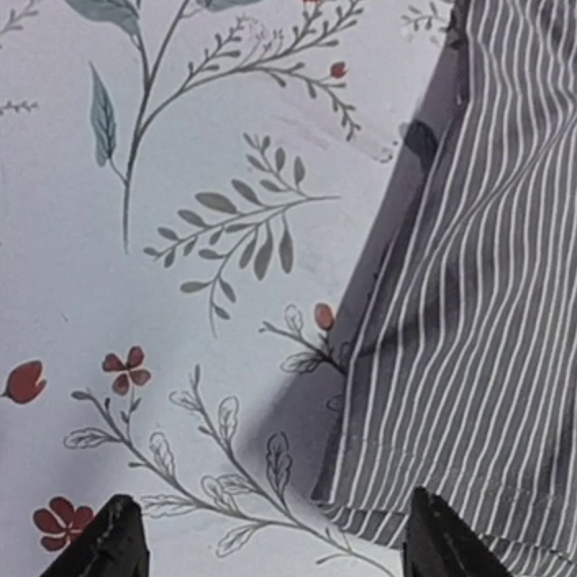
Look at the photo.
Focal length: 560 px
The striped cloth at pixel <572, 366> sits 0.142 m from the gripper's fingertips.
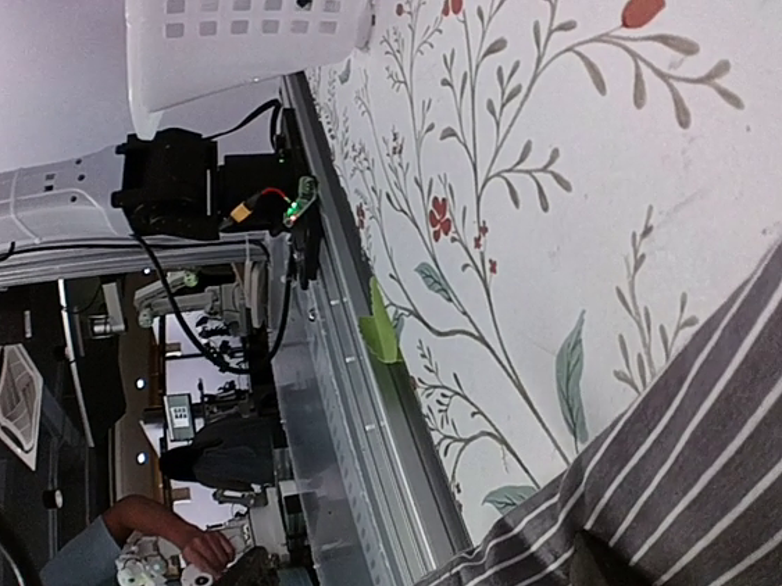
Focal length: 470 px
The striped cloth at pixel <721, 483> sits 0.063 m from the gripper's fingertips.
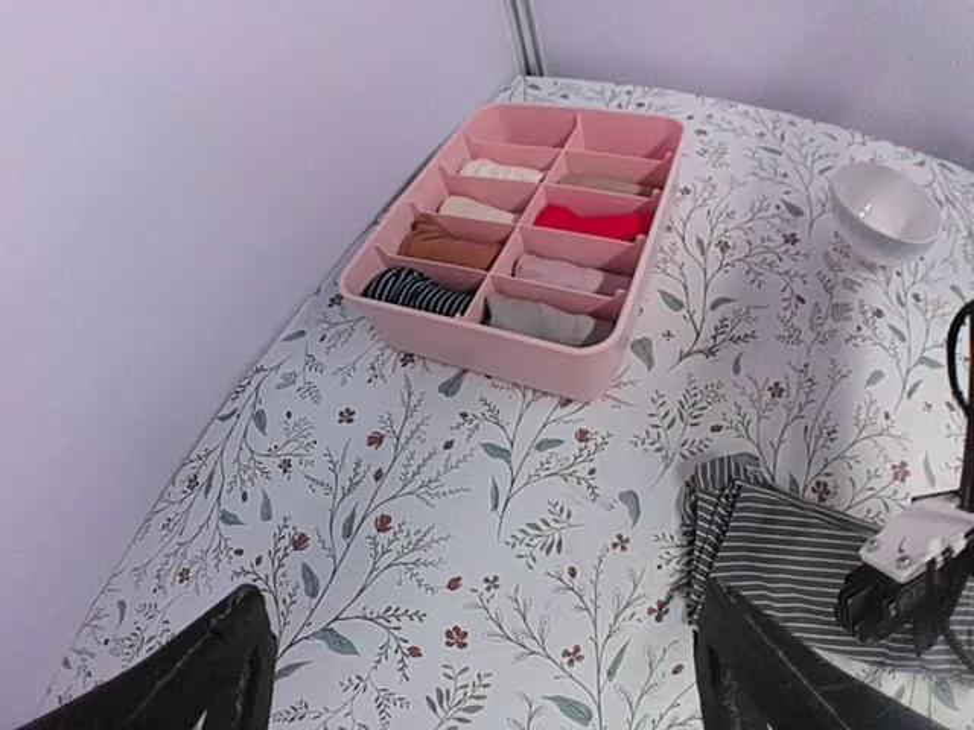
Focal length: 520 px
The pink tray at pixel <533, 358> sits 0.274 m from the gripper's fingertips.
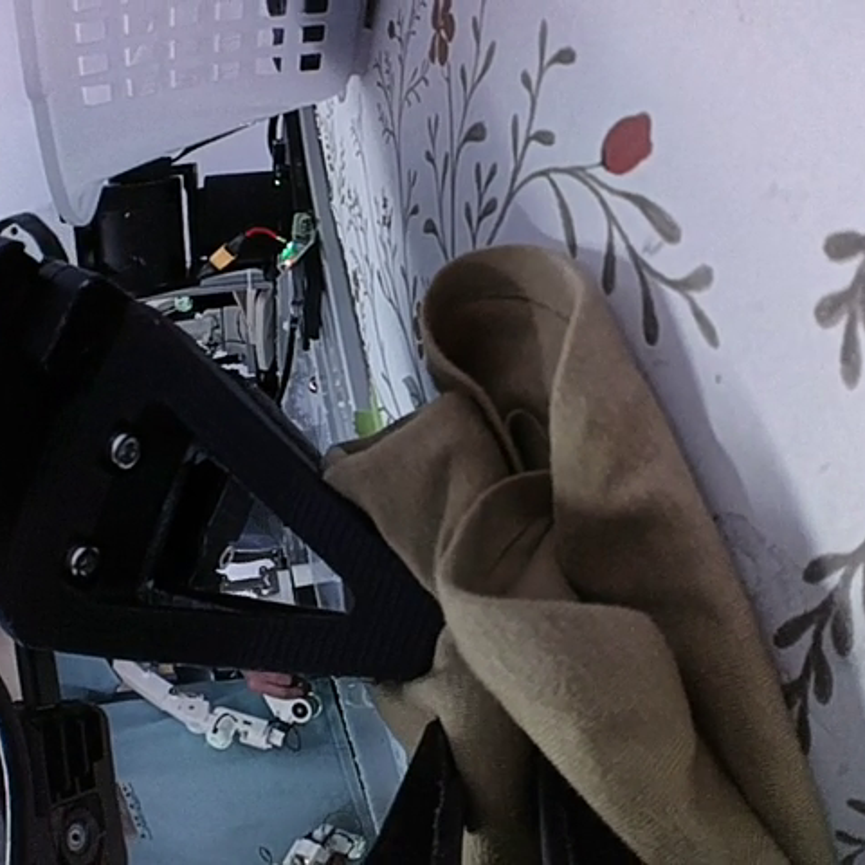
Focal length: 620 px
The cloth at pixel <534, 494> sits 0.043 m from the gripper's fingertips.
